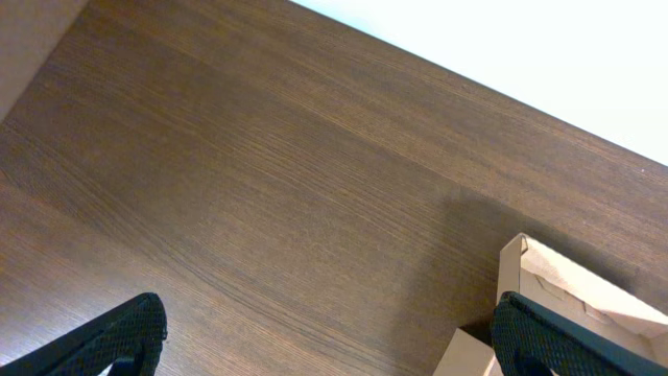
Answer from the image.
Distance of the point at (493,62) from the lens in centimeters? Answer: 43.9 centimetres
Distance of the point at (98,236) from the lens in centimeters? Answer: 44.8 centimetres
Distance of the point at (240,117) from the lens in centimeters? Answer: 48.0 centimetres
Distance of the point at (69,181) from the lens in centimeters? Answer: 46.3 centimetres
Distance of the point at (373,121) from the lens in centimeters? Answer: 47.7 centimetres
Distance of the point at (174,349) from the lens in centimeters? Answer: 42.0 centimetres
